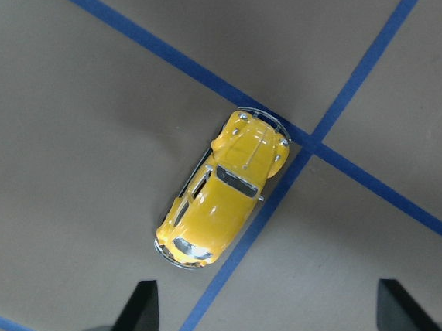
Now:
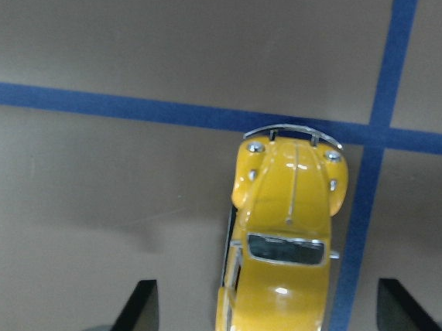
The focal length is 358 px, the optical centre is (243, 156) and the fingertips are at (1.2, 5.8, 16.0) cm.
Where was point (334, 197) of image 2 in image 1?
[274, 166]
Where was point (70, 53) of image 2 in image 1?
[152, 4]
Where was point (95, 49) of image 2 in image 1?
[170, 9]
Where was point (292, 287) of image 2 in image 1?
[231, 204]
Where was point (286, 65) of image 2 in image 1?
[281, 77]
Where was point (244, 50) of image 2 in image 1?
[260, 56]
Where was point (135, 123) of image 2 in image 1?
[173, 68]
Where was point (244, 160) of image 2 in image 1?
[233, 121]
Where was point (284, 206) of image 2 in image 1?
[245, 157]
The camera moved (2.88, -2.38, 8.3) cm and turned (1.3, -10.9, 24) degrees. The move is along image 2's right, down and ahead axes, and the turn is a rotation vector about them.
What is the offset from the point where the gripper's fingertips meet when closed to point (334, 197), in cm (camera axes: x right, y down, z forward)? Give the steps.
Match in image 1: (274, 166)
Lens distortion: small
Corrected for the turn = (274, 166) rotated by (-1.3, 10.9, -24) degrees = (346, 146)
Shift in y = 146 - 197 = -51 px
Pixels from centre = 146 - 156 = -10 px
Depth = (focal length * move down - pixels from centre * move ahead) / shift = (358 * (-2.38) - (-10) * 8.3) / (-51) = (-852.04 - (-83)) / (-51) = -769.04 / (-51) = 15.1 cm
Right of the camera = (x - centre x) * depth / focal length = (334 - 243) * 15.1 / 358 = 3.8 cm
Down from the camera = (y - centre y) * depth / focal length = (197 - 156) * 15.1 / 358 = 1.7 cm
From the fingertips = (right, down, depth) - fingertips = (3.8, 1.7, 15.1) - (1.2, 5.8, 16.0) = (2.6, -4.1, -0.9) cm
Between the fingers? no
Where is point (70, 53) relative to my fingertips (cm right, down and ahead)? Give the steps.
Match in image 1: (152, 4)
Lens distortion: small
Corrected for the turn = (152, 4) rotated by (-1.3, 10.9, -24) degrees = (172, 53)
Shift in x = 172 - 70 = 102 px
Pixels from centre = 172 - 243 = -71 px
Depth = (focal length * move right - pixels from centre * move ahead) / shift = (358 * 2.88 - (-71) * 8.3) / 102 = (1031.04 - (-589.3)) / 102 = 1620.34 / 102 = 15.9 cm
Right of the camera = (x - centre x) * depth / focal length = (70 - 243) * 15.9 / 358 = -7.7 cm
Down from the camera = (y - centre y) * depth / focal length = (53 - 156) * 15.9 / 358 = -4.6 cm
From the fingertips = (right, down, depth) - fingertips = (-7.7, -4.6, 15.9) - (1.2, 5.8, 16.0) = (-8.9, -10.4, -0.1) cm
Between the fingers? no
